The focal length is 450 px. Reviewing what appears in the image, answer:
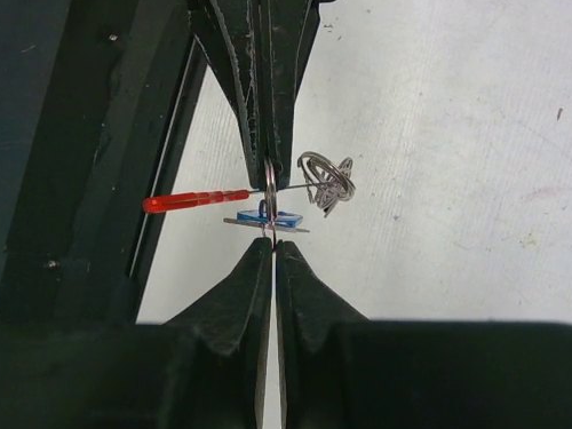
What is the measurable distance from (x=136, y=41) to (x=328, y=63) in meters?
0.200

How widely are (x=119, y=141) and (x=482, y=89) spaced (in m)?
0.367

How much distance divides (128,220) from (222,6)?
1.241ft

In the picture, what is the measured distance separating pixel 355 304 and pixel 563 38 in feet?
1.077

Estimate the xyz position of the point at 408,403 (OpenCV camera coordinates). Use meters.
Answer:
(0.008, 0.013, 0.031)

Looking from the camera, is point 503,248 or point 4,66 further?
point 4,66

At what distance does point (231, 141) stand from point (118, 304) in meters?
0.205

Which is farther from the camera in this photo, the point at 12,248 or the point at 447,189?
the point at 12,248

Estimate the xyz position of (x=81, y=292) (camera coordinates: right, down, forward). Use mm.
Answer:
(-212, 81, 467)

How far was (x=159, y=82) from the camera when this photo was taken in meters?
0.458

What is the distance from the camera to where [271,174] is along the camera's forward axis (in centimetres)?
14.1

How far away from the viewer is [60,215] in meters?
0.466

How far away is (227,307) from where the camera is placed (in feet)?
0.293

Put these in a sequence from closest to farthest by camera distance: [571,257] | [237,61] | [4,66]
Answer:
[237,61] < [571,257] < [4,66]

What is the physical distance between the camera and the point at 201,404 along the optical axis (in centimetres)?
4.6

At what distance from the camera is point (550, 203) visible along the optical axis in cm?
43.1

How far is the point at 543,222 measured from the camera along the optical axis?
0.432 meters

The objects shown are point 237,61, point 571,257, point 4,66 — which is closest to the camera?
point 237,61

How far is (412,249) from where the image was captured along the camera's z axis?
442mm

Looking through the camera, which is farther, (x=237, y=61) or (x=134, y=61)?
(x=134, y=61)

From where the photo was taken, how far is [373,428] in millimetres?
31

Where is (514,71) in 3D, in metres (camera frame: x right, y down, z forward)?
(0.222, -0.139, 0.431)

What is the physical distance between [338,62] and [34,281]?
38.6 centimetres
